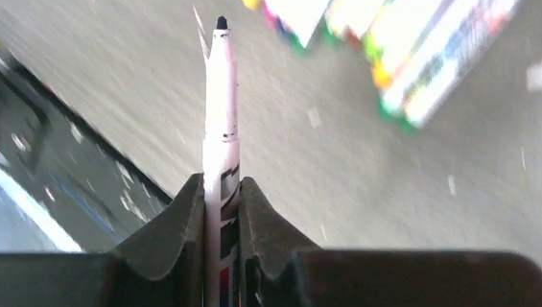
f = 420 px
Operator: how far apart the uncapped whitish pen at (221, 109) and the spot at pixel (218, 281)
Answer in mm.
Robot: Going straight from the uncapped whitish pen at (221, 109) to the spot at pixel (218, 281) covers 49 millimetres.
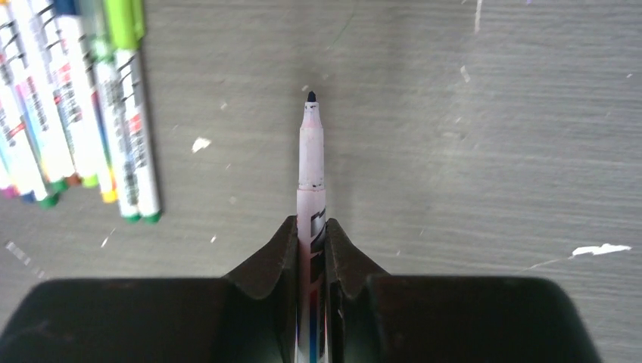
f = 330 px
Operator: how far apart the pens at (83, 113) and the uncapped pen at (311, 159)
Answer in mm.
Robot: Going straight from the pens at (83, 113) to the uncapped pen at (311, 159) covers 136 millimetres.
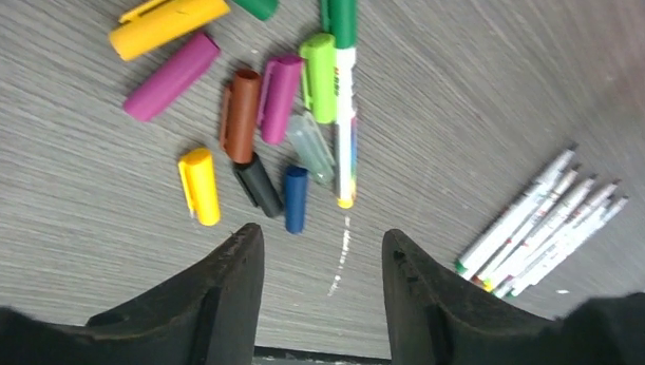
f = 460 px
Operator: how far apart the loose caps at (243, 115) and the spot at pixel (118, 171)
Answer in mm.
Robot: Going straight from the loose caps at (243, 115) to the spot at pixel (118, 171) covers 60 millimetres.
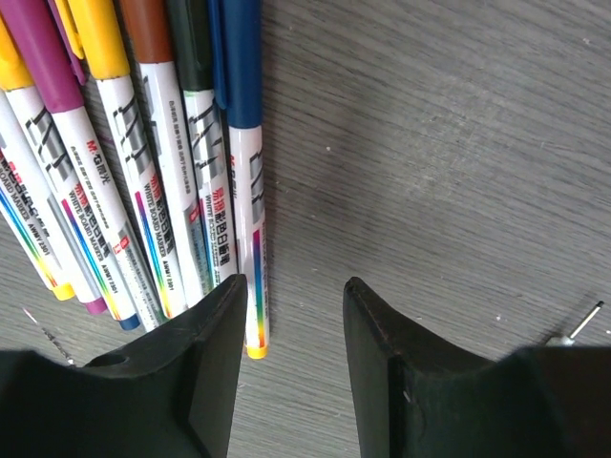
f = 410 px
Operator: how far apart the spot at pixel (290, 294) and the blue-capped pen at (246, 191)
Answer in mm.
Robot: Going straight from the spot at pixel (290, 294) to the blue-capped pen at (246, 191) covers 53 millimetres.
